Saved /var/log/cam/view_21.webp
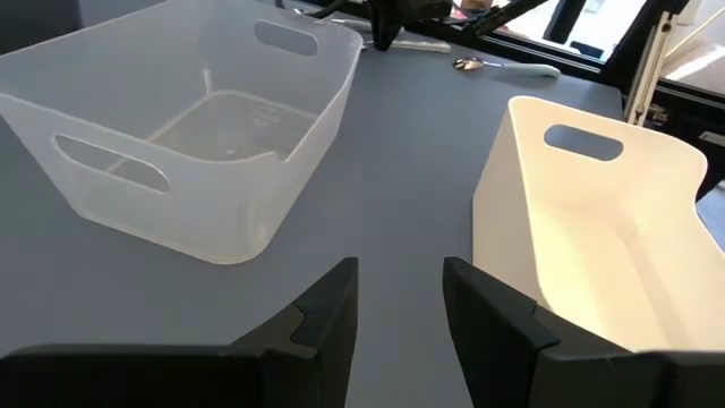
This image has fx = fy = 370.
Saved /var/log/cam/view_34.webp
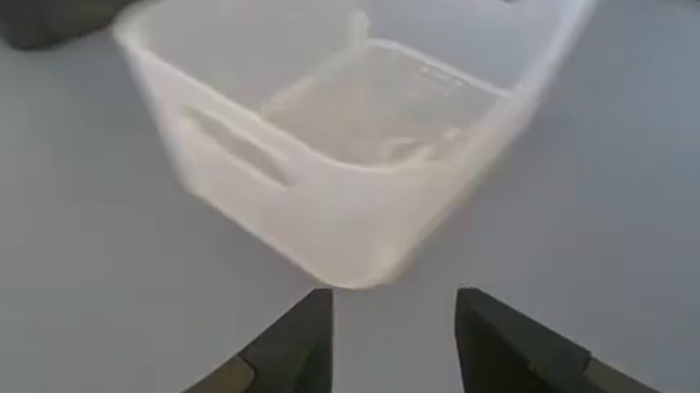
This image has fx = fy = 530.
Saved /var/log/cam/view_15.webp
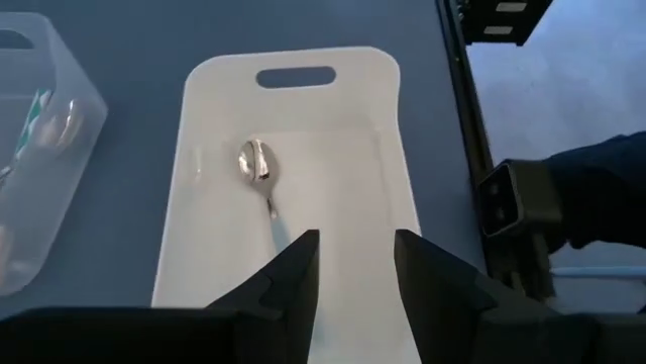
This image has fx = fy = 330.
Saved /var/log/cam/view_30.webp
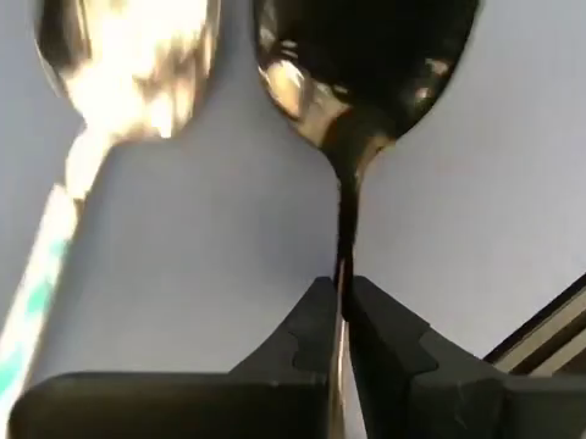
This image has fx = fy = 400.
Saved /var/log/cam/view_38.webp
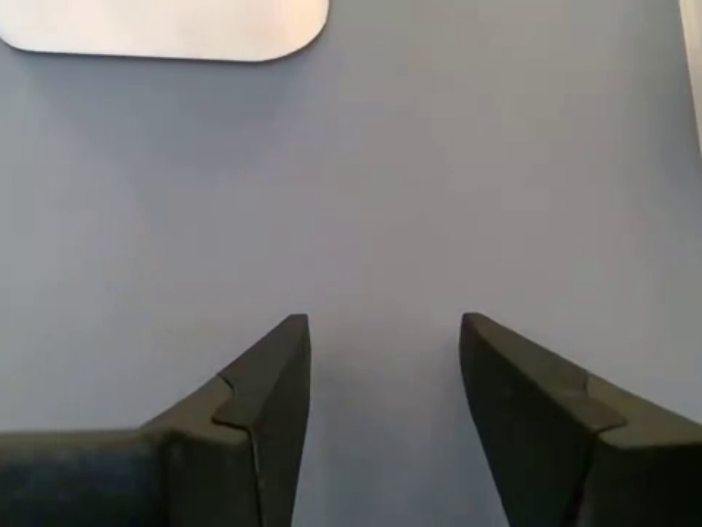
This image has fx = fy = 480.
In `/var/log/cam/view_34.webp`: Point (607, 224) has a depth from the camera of 0.259 meters.
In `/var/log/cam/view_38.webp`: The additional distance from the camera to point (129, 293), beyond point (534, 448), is 0.057 meters.
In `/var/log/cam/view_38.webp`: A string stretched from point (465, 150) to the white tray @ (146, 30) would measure 0.109 meters.
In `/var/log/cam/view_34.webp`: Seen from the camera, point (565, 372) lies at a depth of 0.069 meters.
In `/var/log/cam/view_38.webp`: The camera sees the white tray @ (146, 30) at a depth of 0.151 meters.
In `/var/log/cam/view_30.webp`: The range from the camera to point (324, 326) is 0.074 meters.
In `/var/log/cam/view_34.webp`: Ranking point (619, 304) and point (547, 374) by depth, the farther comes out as point (619, 304).
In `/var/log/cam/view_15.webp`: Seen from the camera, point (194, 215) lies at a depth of 0.249 meters.
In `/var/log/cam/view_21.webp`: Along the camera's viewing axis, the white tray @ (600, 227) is 0.290 meters out.
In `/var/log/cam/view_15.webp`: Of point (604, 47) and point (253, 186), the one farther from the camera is point (604, 47).
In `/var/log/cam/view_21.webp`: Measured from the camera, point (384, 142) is 0.325 meters away.
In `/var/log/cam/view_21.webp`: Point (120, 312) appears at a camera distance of 0.178 meters.
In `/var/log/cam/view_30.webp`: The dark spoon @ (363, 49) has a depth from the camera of 0.082 meters.
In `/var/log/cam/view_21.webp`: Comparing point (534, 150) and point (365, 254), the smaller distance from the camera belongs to point (365, 254).
